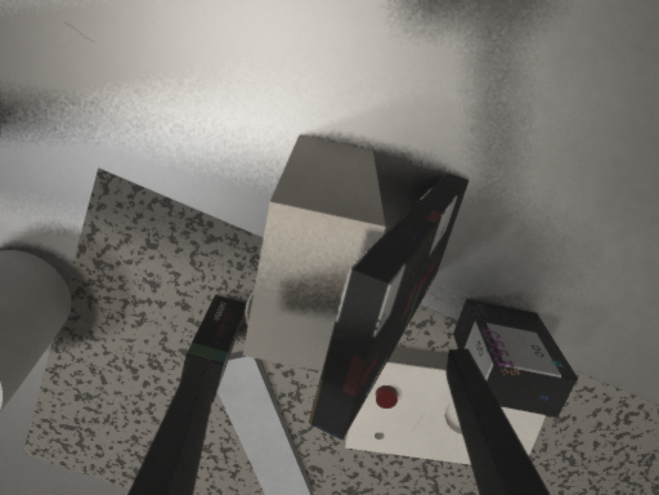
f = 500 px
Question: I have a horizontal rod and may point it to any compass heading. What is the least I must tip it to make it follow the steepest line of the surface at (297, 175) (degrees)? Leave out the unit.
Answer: 90

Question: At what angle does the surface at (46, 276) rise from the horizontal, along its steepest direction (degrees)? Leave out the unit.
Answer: 84

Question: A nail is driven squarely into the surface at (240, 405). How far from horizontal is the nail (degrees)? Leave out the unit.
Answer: 90

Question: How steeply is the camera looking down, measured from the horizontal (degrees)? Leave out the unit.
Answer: 65

